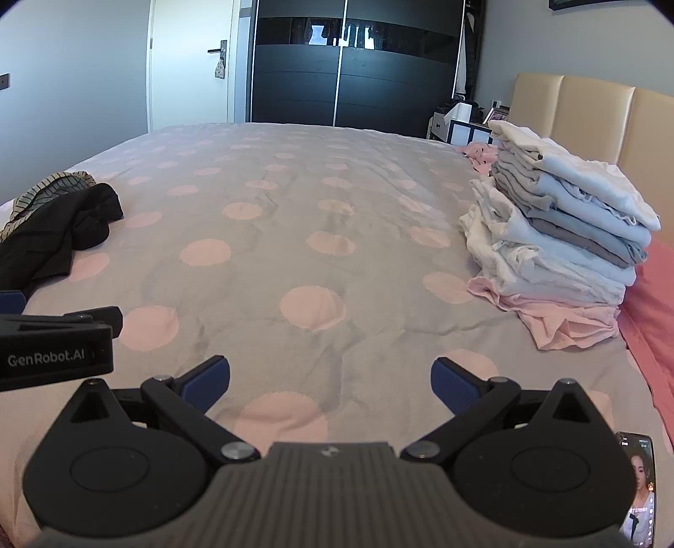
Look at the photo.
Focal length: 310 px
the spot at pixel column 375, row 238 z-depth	49 centimeters.
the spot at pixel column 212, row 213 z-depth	51 centimeters.
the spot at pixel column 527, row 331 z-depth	33 centimeters.
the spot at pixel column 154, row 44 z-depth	180 centimeters.
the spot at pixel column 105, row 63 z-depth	139 centimeters.
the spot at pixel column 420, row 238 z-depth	51 centimeters.
